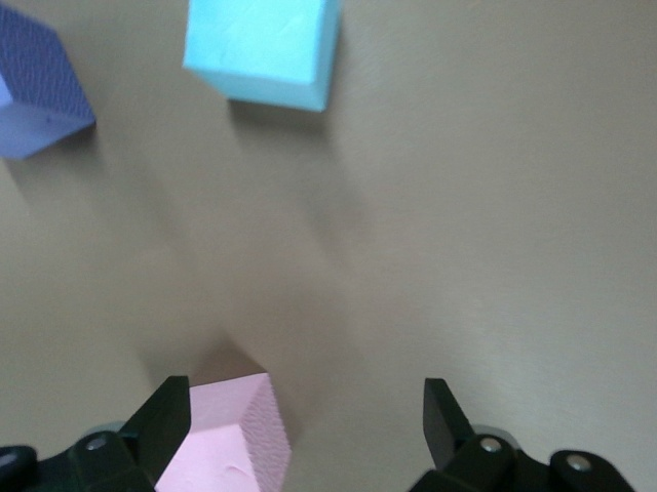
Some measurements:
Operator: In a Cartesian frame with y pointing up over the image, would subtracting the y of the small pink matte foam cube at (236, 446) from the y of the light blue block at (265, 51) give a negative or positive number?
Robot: positive
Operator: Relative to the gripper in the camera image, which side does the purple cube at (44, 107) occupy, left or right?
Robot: left
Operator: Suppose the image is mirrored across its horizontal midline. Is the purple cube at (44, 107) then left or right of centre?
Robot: left
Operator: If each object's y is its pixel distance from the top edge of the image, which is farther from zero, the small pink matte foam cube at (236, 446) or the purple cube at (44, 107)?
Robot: the small pink matte foam cube
